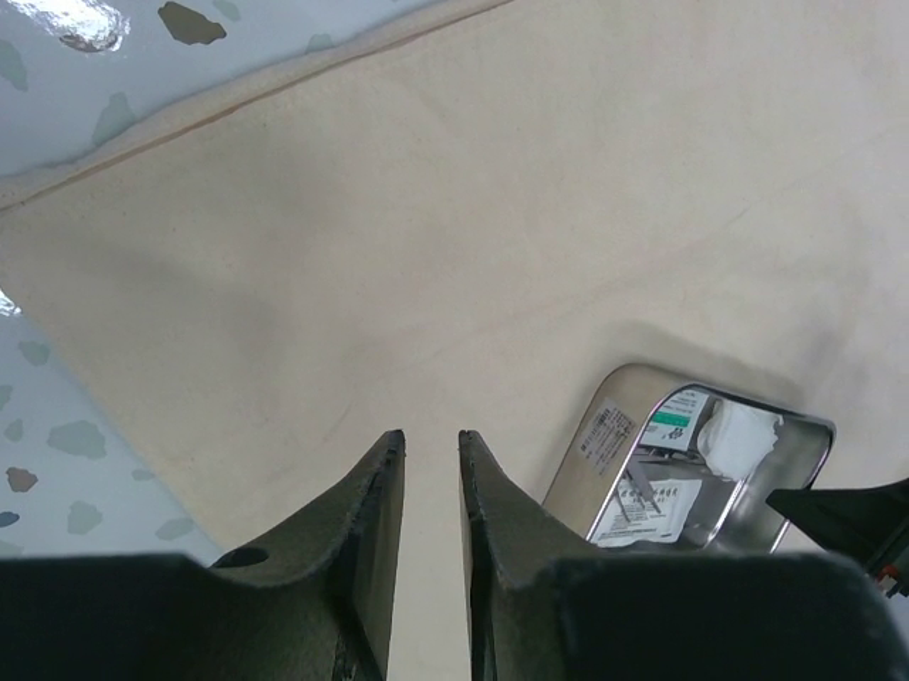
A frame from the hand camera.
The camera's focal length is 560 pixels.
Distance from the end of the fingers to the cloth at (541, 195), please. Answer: 6.1 inches
